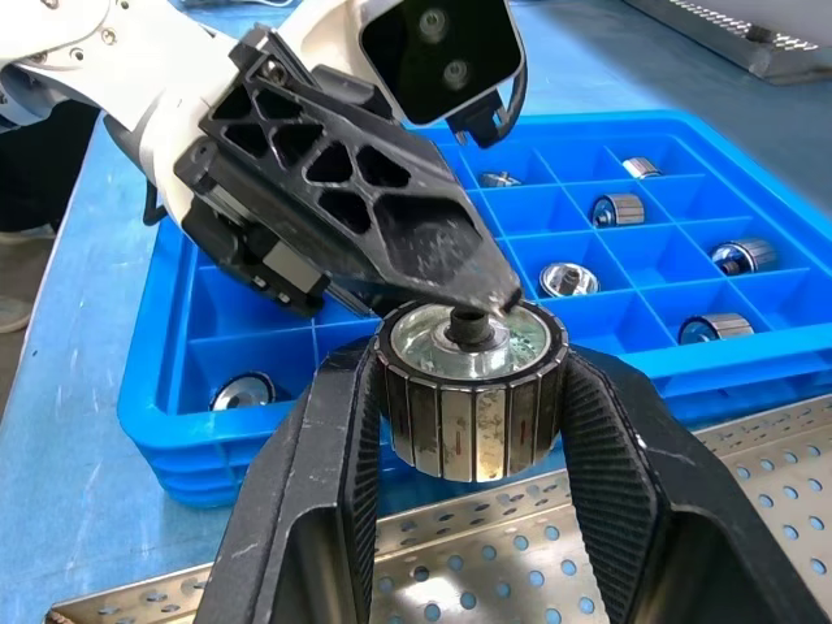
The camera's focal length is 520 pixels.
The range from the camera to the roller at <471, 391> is 80 mm.
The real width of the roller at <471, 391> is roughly 30 mm.
